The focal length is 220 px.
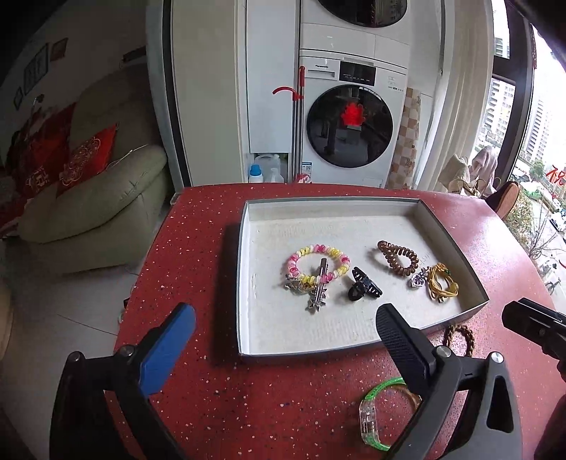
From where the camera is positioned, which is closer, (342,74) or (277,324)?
(277,324)

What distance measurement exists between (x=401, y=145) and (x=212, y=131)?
109.8 centimetres

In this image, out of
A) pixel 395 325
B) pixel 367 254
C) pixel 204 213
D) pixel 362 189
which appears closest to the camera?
pixel 395 325

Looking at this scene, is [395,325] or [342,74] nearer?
[395,325]

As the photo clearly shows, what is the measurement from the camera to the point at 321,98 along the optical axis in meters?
0.921

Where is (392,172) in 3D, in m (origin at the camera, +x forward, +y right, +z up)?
(1.282, 0.714, 0.462)

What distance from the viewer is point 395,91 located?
0.859m

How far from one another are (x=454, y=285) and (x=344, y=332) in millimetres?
167

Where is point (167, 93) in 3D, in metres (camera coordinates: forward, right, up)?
(0.639, -0.480, 0.604)

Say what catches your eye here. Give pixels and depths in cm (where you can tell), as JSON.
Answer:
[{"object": "washing machine", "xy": [351, 127], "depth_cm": 102.8}, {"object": "silver clip", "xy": [319, 289], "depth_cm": 22.5}, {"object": "beige sofa", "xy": [96, 198]}, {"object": "braided tan bracelet", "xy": [457, 336]}, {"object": "grey tray", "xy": [244, 283]}, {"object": "green bangle", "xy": [375, 417]}]

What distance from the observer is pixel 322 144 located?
3.620ft

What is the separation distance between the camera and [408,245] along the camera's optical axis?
28.4 cm

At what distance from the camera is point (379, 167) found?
1201 millimetres

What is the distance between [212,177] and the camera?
93.7 cm

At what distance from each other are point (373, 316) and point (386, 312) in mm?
129

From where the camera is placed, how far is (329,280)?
0.750 feet

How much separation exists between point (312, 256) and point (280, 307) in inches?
3.17

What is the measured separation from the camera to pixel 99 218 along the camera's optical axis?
59.3 centimetres
